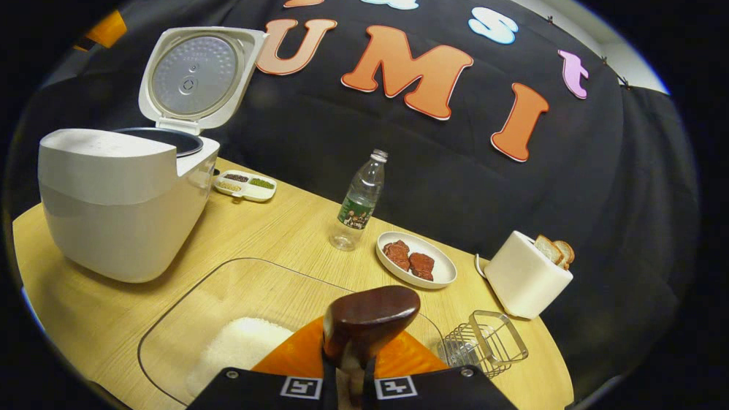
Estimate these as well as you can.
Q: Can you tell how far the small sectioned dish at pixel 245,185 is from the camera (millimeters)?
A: 561 mm
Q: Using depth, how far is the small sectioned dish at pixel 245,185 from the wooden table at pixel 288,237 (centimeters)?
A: 24.7 cm
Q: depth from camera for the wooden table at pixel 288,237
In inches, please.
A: 17.0 in
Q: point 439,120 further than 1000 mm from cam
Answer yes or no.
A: no
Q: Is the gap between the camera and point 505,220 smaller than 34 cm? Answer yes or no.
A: no
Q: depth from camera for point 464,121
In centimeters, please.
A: 64.6 cm
